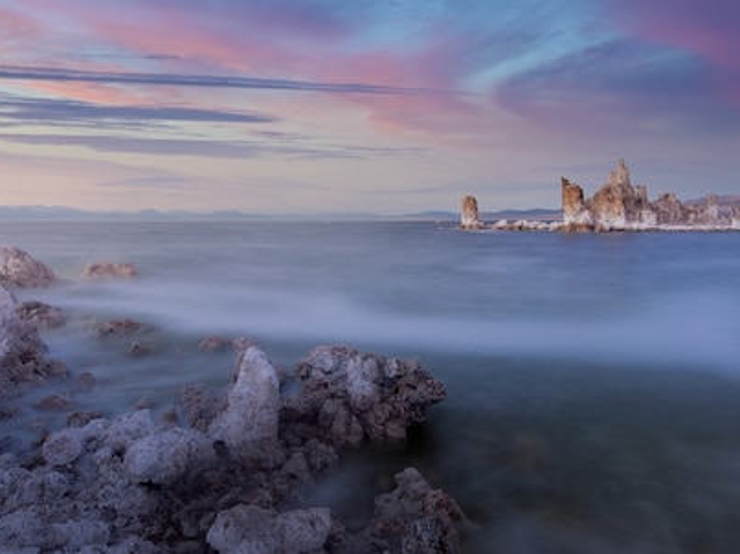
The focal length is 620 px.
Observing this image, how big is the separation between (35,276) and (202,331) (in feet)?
28.9

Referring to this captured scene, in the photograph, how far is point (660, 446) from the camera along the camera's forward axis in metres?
7.07

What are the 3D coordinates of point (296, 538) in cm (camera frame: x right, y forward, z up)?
(-52, 447, -187)

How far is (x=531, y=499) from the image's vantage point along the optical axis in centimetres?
586

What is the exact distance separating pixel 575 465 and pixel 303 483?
9.63 feet

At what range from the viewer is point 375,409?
23.7 ft

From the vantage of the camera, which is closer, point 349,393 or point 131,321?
point 349,393

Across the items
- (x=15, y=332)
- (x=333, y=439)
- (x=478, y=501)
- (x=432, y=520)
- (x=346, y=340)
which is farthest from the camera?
(x=346, y=340)

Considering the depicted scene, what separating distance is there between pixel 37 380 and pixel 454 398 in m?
5.94

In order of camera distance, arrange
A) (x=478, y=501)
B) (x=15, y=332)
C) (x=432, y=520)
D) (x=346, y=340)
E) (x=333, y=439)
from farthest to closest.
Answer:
(x=346, y=340)
(x=15, y=332)
(x=333, y=439)
(x=478, y=501)
(x=432, y=520)

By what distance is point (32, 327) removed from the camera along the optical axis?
11330 mm

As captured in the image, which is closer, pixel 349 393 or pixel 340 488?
pixel 340 488

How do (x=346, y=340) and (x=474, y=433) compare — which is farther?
(x=346, y=340)

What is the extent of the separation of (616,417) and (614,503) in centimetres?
247

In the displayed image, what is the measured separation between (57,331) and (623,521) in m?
11.8

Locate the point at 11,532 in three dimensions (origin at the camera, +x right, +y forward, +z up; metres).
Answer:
(-2.53, 4.55, -1.82)

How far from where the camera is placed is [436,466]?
261 inches

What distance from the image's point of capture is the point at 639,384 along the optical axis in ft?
31.3

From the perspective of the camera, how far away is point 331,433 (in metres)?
6.96

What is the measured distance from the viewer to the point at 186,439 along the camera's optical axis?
19.1 feet

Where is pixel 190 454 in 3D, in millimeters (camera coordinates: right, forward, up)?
(-1645, 5809, -1632)

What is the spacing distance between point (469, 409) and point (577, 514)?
285cm

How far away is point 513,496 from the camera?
5.94 m
